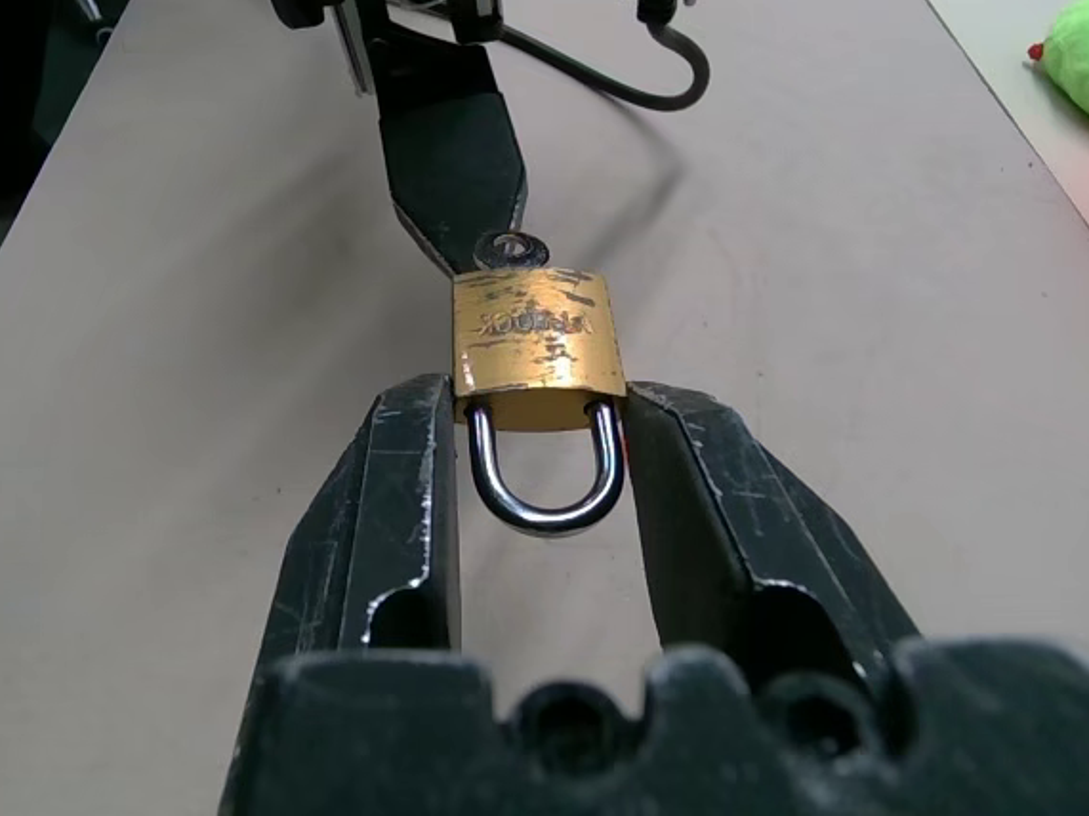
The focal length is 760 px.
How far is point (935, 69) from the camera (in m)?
0.38
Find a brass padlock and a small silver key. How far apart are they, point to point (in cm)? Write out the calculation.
Brass padlock: at (536, 346), depth ≈ 10.8 cm
Small silver key: at (504, 250), depth ≈ 14.3 cm
Difference in the image plane ≈ 1.9 cm
Depth difference = 14.3 − 10.8 = 3.5 cm
Total distance = √(difference in the image plane² + depth difference²) = √(1.9² + 3.5²) = 4.0 cm
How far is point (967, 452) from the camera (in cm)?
23.4
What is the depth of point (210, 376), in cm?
19.7
